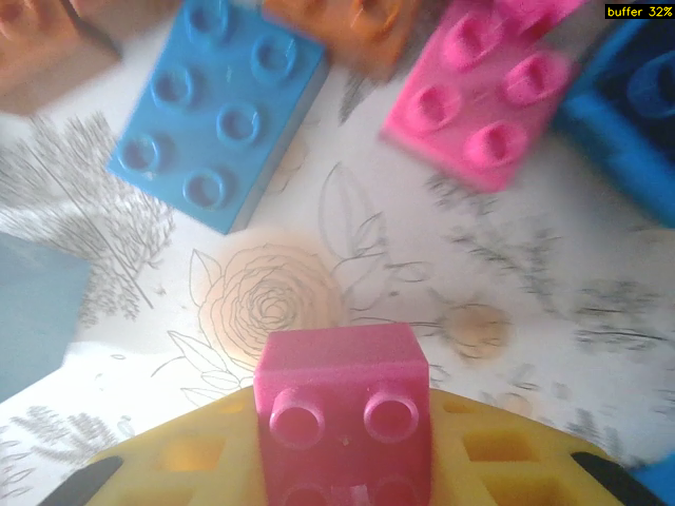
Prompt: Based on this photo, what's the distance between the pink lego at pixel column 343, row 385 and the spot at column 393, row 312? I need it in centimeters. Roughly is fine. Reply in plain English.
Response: Roughly 5 cm in a straight line.

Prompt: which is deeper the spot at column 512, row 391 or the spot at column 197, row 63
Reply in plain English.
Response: The spot at column 512, row 391, I'd say.

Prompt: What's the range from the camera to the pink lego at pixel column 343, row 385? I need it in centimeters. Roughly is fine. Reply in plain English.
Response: Close to 7 cm.

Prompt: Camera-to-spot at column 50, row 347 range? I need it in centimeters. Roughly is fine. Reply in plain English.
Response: Close to 11 cm.

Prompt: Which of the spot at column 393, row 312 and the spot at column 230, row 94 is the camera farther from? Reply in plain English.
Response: The farther one is the spot at column 393, row 312.

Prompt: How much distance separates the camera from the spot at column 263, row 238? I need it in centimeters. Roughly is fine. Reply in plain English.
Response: 11 cm from the camera.

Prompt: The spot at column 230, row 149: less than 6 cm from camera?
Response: No

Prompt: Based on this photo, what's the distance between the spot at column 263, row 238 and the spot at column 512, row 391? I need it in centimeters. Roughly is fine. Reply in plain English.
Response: Looks like 8 cm.

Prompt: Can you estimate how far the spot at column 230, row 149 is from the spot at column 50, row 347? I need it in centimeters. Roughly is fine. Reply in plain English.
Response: roughly 7 cm

